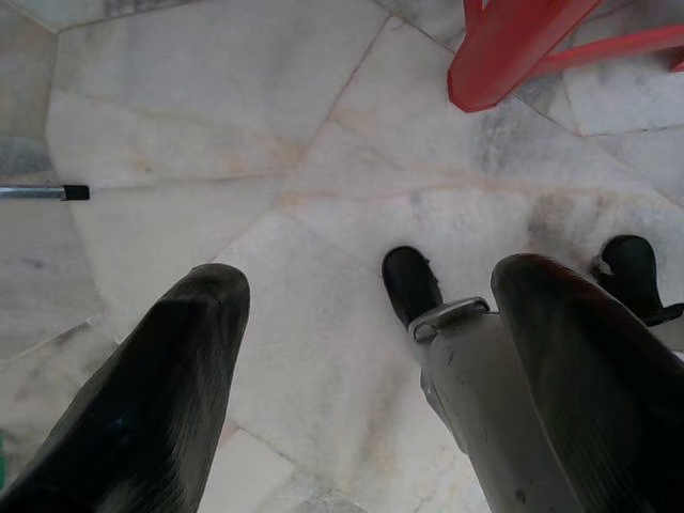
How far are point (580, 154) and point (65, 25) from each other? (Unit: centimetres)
77 centimetres

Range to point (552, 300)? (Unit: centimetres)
8 centimetres

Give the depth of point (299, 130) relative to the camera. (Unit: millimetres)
633 millimetres

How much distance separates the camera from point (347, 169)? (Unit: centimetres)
63 centimetres

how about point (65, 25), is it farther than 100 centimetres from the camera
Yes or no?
no

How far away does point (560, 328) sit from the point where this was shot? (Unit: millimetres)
76 millimetres

